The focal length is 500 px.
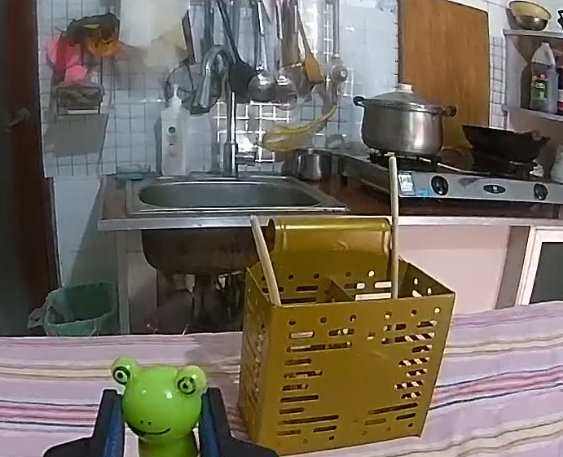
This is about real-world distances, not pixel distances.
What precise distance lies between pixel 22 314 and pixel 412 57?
167.3cm

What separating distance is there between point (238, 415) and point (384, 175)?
3.316 feet

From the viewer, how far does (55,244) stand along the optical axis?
1.53 metres

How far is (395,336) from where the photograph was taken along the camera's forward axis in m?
0.36

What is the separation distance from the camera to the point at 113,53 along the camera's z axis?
1.36 m

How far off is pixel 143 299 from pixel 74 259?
44.6 centimetres

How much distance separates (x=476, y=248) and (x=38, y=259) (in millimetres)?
1383

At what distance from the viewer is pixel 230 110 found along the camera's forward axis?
4.957 feet

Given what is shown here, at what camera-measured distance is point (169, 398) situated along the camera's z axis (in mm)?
106

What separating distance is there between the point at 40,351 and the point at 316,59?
138.2cm

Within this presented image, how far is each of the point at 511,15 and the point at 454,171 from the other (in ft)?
3.30

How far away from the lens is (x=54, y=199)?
1.50 meters

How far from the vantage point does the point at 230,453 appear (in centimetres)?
8.8

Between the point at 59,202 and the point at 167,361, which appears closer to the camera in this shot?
the point at 167,361

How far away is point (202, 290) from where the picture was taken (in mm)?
1484

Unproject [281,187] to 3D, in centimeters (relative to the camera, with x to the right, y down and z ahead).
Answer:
(0.2, -11.6, 144.5)

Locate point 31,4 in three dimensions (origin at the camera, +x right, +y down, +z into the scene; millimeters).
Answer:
(-730, -728, 1324)

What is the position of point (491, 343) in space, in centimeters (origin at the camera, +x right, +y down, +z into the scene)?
(25.3, 12.5, 54.7)

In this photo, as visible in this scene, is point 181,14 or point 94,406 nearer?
point 94,406

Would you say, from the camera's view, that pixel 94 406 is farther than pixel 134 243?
No

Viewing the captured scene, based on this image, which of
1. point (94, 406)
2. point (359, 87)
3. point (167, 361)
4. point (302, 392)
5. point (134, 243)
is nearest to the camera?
point (302, 392)

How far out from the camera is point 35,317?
137.3 cm

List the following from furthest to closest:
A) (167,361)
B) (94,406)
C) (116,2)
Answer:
(116,2) → (167,361) → (94,406)
